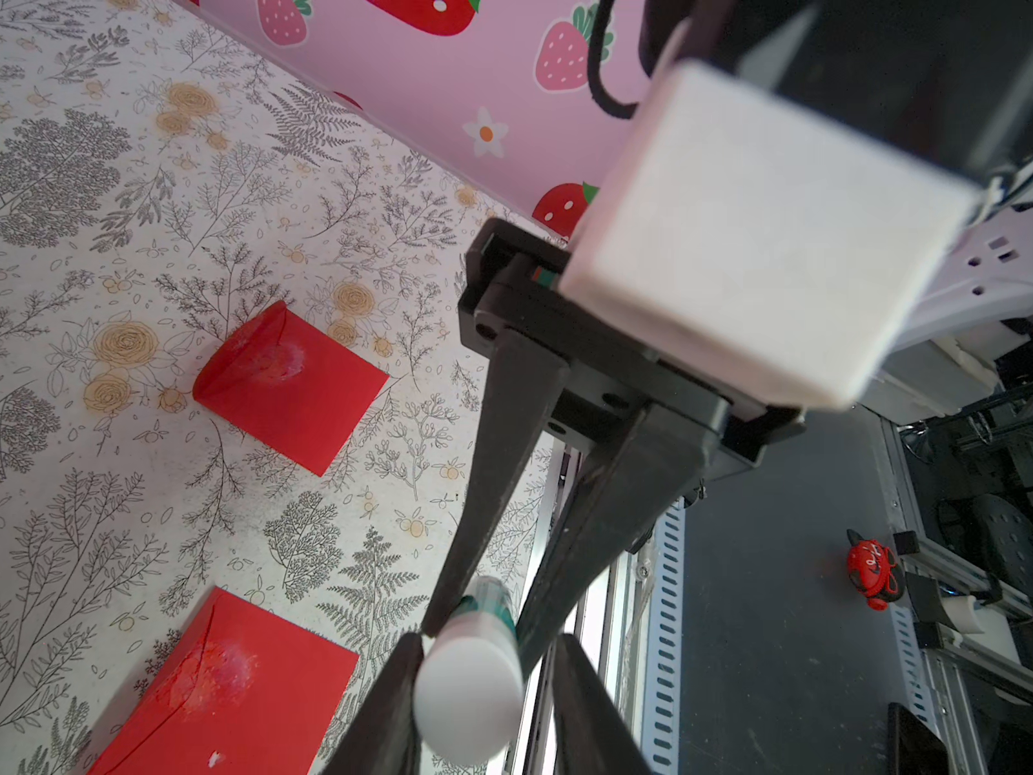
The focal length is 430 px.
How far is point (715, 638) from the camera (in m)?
0.425
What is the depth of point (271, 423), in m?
0.349
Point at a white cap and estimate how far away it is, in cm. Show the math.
Pixel: (466, 698)
Opposite edges: (414, 689), (523, 689)
Size in pixels = 523 - 414 = 109 px
Physical size: about 2.0 cm
Distance = focal length * physical size / size in pixels = 430 * 2.0 / 109 = 7.9 cm
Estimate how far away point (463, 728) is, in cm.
7.8
